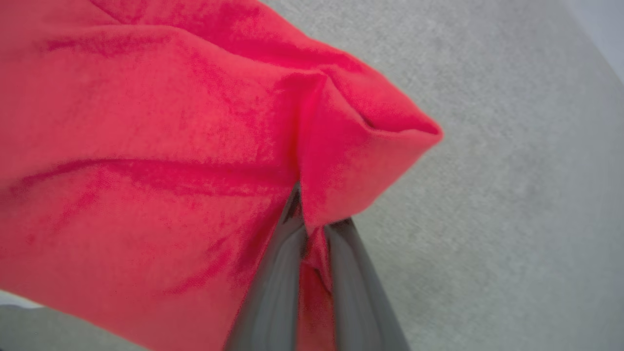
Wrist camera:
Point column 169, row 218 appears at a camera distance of 0.111 metres.
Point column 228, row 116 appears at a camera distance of 0.110 metres.
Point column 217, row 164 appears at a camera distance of 0.113 metres.
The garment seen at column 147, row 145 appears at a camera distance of 0.108 metres.
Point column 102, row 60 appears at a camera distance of 0.105 metres.
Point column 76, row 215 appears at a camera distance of 0.103 metres.
